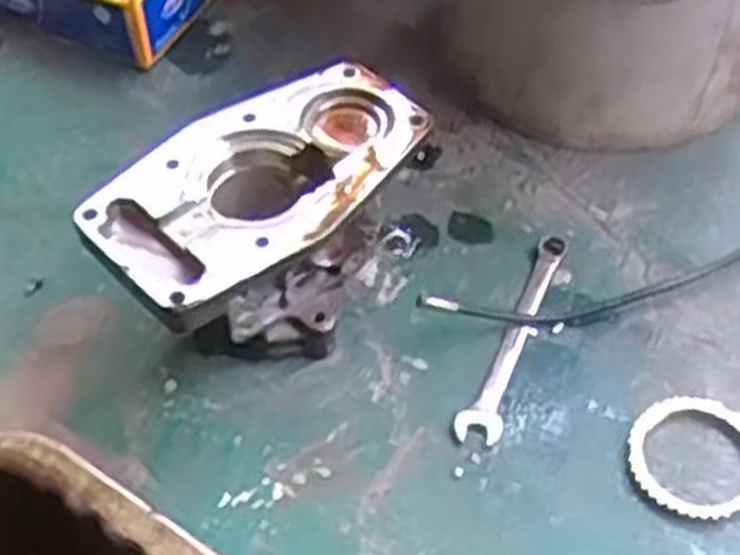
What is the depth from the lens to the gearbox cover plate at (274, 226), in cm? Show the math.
Edge pixels: (159, 321), (397, 85)
Physical size parallel to the image plane ≈ 20.4 cm
Size in the image = √((397 − 159)² + (321 − 85)²) = 335 px
Focal length ≈ 1080 px
Depth = focal length × physical size ÷ size in the image = 1080 × 20.4 ÷ 335 = 65.8 cm
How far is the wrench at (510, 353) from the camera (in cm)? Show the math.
Edge pixels: (558, 237), (485, 446)
Physical size parallel to the image plane ≈ 14.1 cm
Size in the image = √((558 − 485)² + (446 − 237)²) = 221 px
Depth = focal length × physical size ÷ size in the image = 1080 × 14.1 ÷ 221 = 68.9 cm
